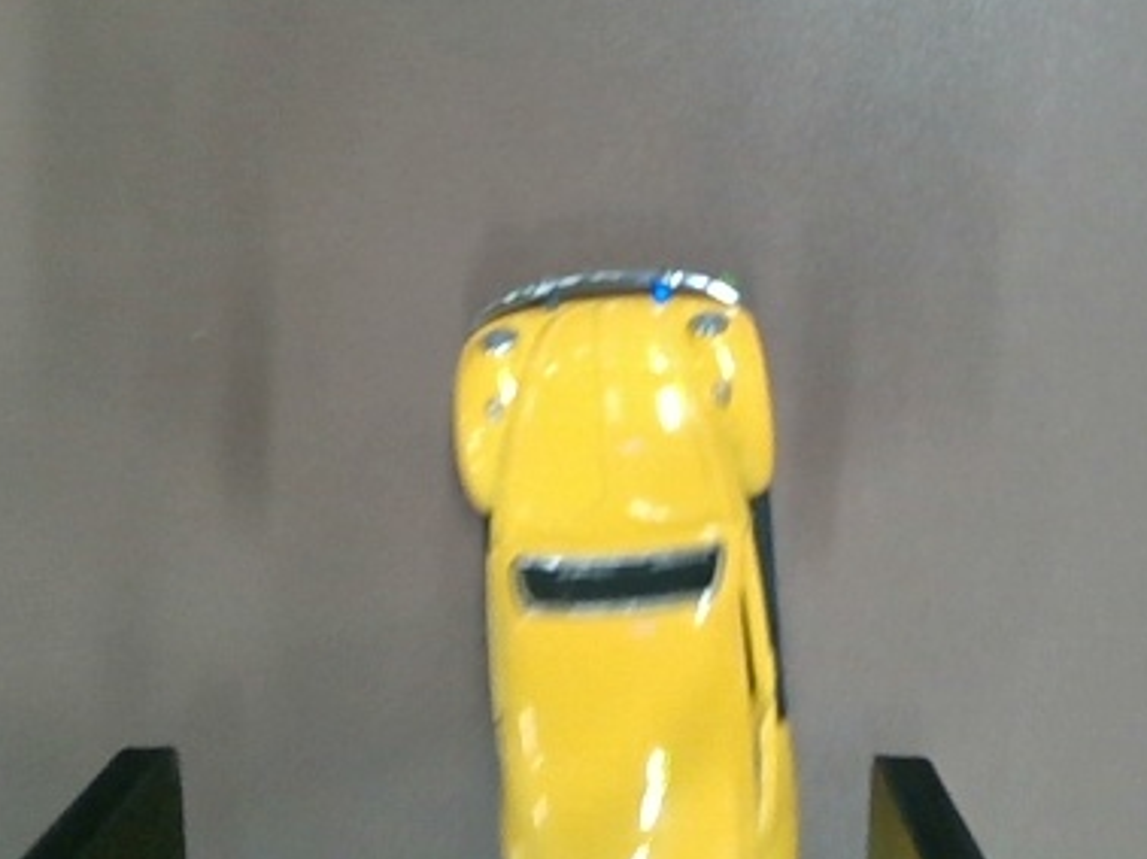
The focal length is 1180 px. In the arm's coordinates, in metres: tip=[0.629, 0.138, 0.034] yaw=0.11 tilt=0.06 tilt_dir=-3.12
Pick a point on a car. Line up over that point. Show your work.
Car: at (629, 638)
Spot straight below the gripper: (537, 781)
Offset right in the picture ≈ 0.014 m
Offset up in the picture ≈ 0.023 m
Picture right, in the arm's axes = (cos(yaw), sin(yaw)) = (cos(0.11), sin(0.11)) = (0.994, 0.110)
Picture up, in the arm's axes = (-sin(yaw), cos(yaw)) = (-0.110, 0.994)
Move = offset right × picture right + offset up × picture up = 0.014 × (0.994, 0.110) + 0.023 × (-0.110, 0.994) = (0.011, 0.024) m
Target = tip + move = (0.629, 0.138) + (0.011, 0.024) = (0.640, 0.162) m
Length of the move = √(0.011² + 0.024²) = 0.026 m
Lined up before the move (within 0.02 m)? 0.026 ≥ 0.02, so no
